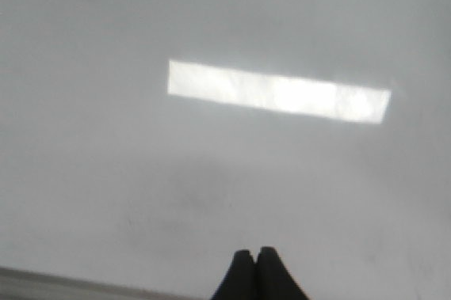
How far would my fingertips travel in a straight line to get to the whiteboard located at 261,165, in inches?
Around 3.2 inches
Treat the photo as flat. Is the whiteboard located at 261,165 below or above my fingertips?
Above
